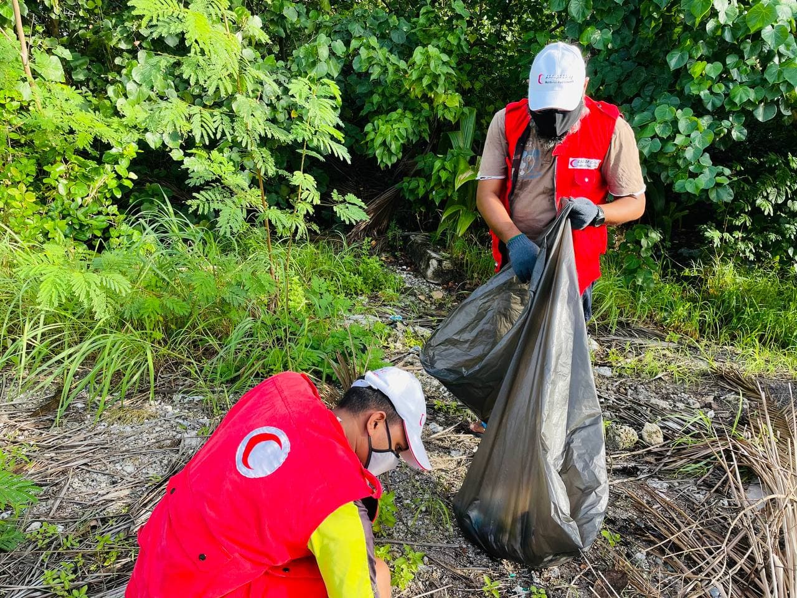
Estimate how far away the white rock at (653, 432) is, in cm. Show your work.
Edges: (652, 423), (652, 446)
Actual size: about 11.5 cm
Apparent size = 446 - 423 = 23 px
Focal length: about 520 px
Depth = focal length * actual size / apparent size = 520 * 11.5 / 23 = 260.0 cm
